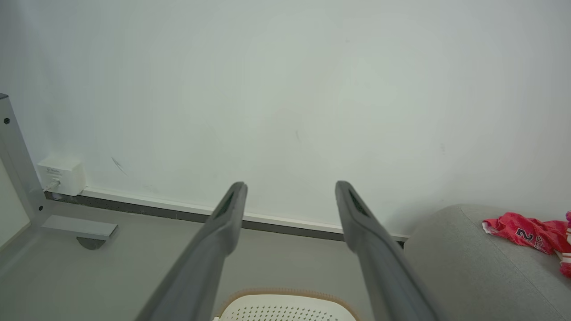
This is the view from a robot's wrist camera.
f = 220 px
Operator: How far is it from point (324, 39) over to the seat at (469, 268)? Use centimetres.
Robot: 61.4 cm or so.
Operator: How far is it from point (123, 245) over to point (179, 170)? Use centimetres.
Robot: 25.7 cm or so.
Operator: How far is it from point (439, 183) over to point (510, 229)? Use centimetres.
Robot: 24.7 cm or so.
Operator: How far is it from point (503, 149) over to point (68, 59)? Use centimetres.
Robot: 119.0 cm or so.
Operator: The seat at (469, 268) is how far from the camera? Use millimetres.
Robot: 483 mm from the camera.
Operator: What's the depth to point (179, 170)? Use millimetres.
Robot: It's roughly 623 mm from the lens.
